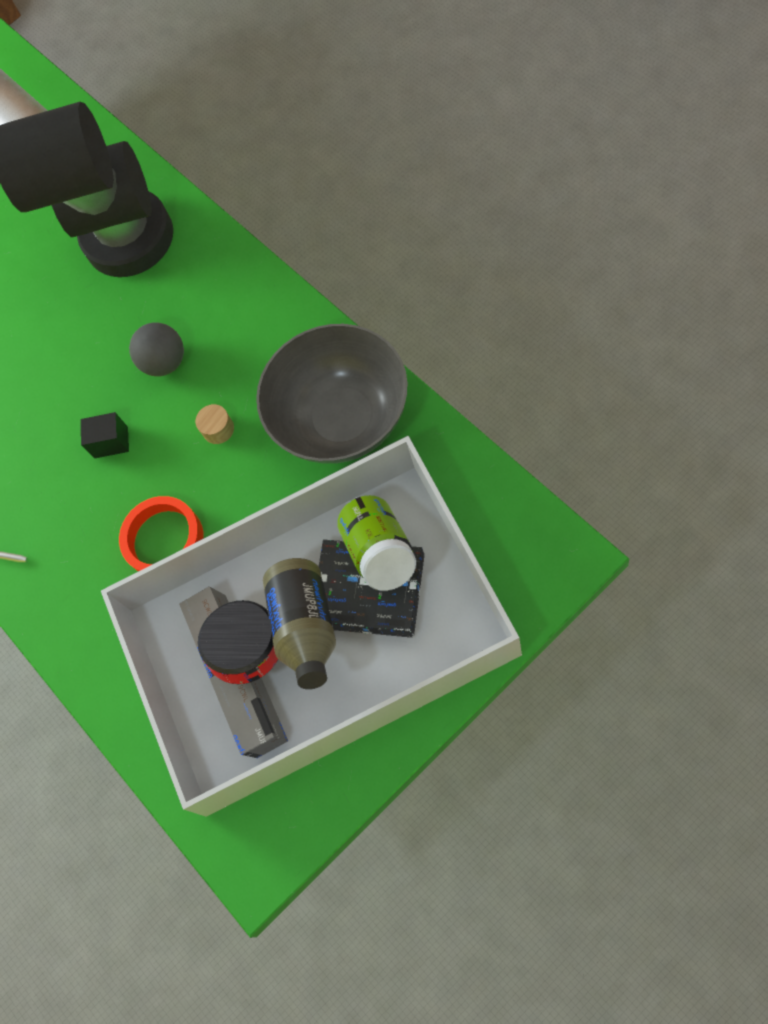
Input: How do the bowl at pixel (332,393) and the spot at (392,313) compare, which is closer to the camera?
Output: Weighing the bowl at pixel (332,393) against the spot at (392,313) for camera distance, the nearer is the bowl at pixel (332,393).
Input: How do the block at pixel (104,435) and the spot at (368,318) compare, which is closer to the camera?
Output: Weighing the block at pixel (104,435) against the spot at (368,318) for camera distance, the nearer is the block at pixel (104,435).
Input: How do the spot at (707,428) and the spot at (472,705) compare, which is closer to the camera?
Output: Weighing the spot at (707,428) against the spot at (472,705) for camera distance, the nearer is the spot at (472,705).
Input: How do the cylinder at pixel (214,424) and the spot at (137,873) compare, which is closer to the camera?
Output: Weighing the cylinder at pixel (214,424) against the spot at (137,873) for camera distance, the nearer is the cylinder at pixel (214,424).
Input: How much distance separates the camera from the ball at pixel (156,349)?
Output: The distance between the lens and the ball at pixel (156,349) is 1.29 m.
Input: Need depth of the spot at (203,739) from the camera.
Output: The distance from the camera to the spot at (203,739) comes out to 1.16 m.
